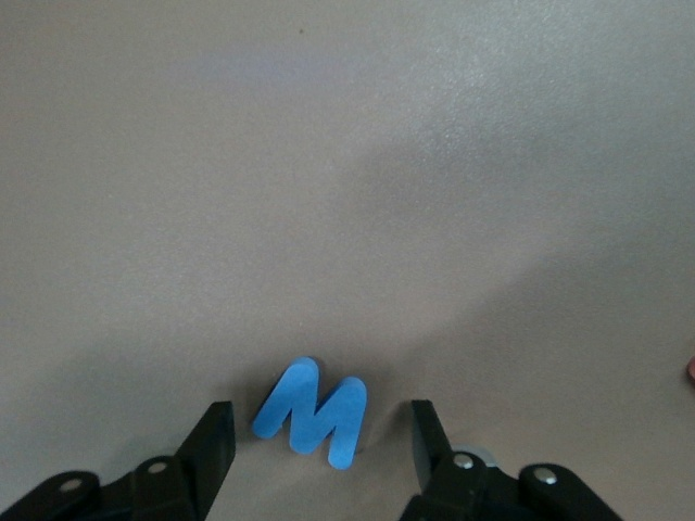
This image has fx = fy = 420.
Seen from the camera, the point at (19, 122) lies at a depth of 152mm.
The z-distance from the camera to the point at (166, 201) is 153mm.
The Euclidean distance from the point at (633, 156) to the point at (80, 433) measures 230mm.
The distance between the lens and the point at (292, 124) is 151mm.
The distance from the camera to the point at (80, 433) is 160mm.
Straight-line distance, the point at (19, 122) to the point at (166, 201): 61mm.
